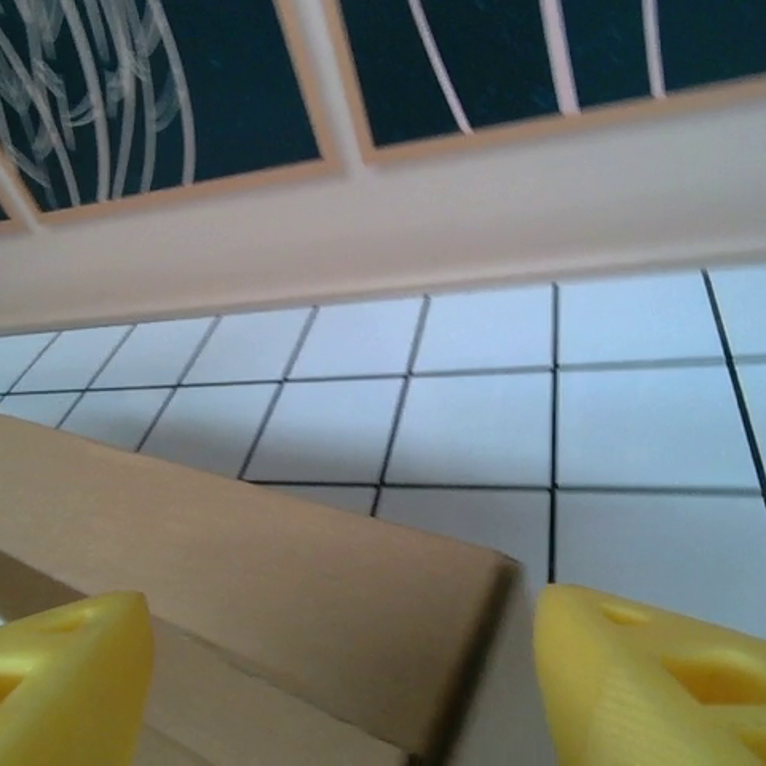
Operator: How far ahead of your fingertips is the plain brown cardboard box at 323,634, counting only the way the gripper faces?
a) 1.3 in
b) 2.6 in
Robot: a
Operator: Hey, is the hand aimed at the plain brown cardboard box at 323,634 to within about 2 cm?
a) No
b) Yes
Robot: a
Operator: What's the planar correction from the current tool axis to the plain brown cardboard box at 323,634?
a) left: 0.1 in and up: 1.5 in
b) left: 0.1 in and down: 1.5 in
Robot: b
